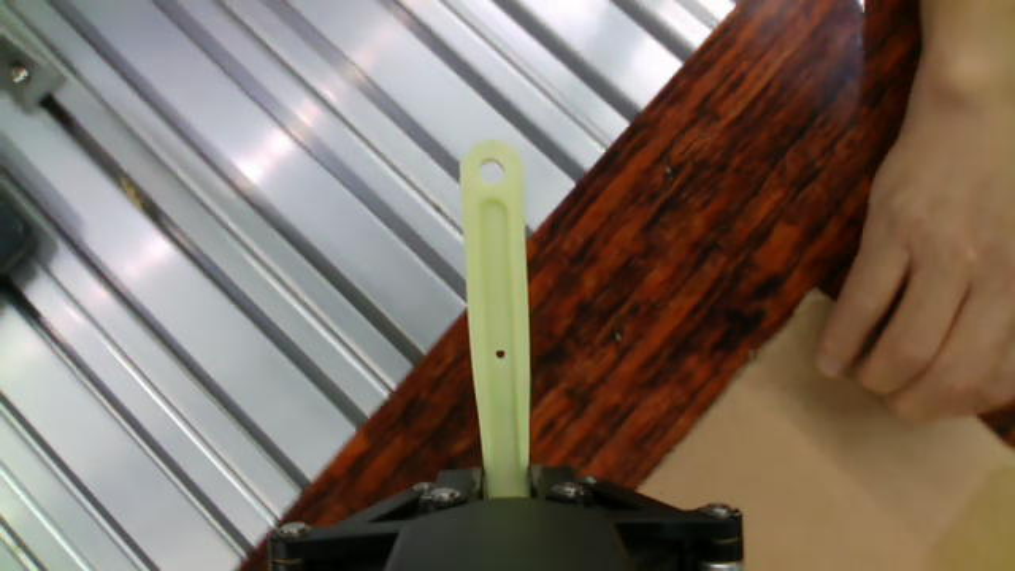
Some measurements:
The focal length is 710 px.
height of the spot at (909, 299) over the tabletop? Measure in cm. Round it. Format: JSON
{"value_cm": 5}
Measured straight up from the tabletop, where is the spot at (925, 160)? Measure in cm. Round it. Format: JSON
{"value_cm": 5}
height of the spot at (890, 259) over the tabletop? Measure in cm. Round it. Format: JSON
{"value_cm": 5}
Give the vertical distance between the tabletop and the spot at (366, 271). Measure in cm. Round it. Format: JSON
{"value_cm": 0}
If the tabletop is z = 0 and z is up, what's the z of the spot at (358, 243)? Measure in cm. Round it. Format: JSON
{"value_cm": 0}
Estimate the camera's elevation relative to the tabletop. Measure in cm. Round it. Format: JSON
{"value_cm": 34}
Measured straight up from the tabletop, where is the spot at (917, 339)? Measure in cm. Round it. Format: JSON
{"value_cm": 5}
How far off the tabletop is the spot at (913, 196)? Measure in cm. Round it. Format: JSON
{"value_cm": 5}
